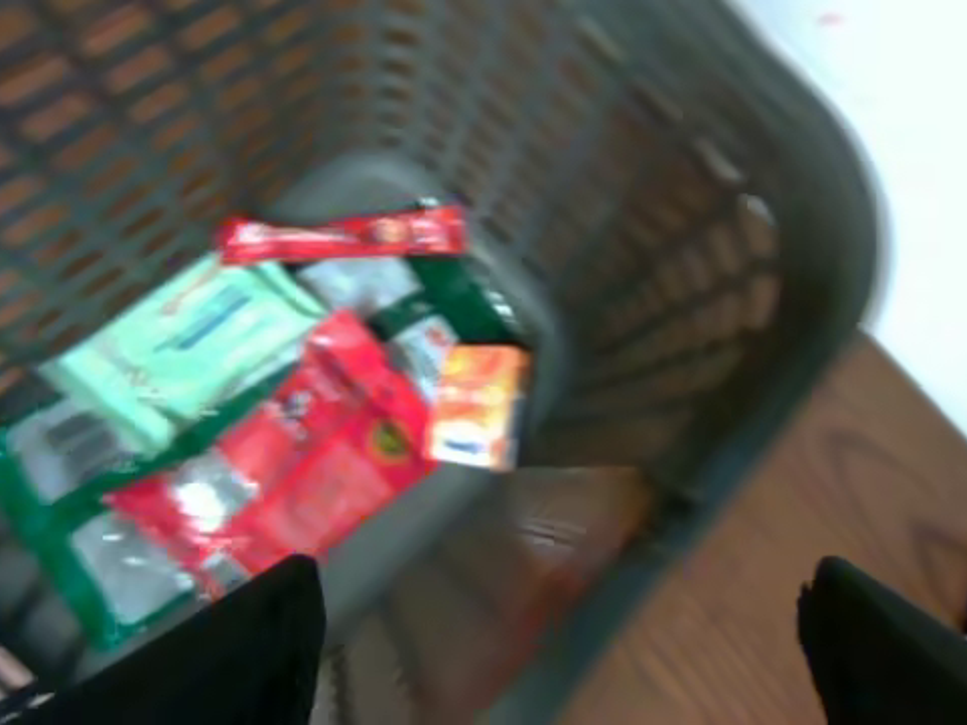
[request] Quick one: the pale green packet @ (206,333) or the basket, which is farther out from the camera?
[reply] The pale green packet is farther.
